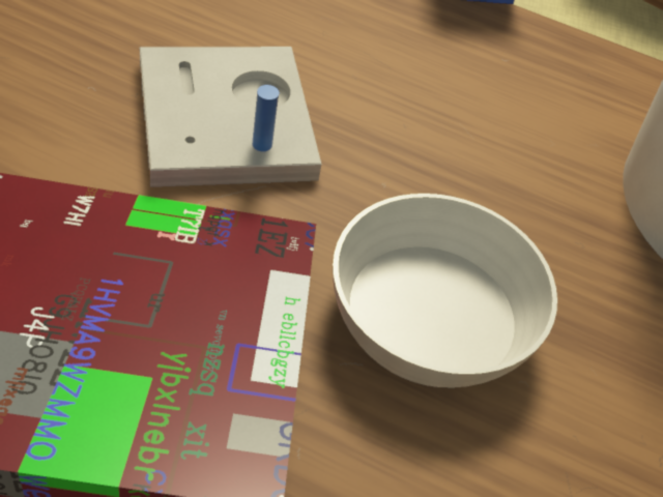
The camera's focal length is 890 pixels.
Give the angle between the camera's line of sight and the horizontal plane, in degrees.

about 49°

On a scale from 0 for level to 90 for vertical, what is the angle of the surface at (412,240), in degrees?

about 59°

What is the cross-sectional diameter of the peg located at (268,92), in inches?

about 0.3 inches

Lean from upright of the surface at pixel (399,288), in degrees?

about 90°

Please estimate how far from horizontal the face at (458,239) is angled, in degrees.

about 63°

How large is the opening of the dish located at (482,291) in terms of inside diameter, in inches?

about 2.9 inches

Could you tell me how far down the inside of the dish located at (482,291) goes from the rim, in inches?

about 0.8 inches

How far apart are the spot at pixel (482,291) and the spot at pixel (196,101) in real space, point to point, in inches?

about 5.4 inches

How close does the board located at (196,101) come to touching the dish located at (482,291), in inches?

about 1.5 inches

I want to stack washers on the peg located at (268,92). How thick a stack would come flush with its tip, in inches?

about 1.1 inches

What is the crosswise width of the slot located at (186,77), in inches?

about 0.2 inches

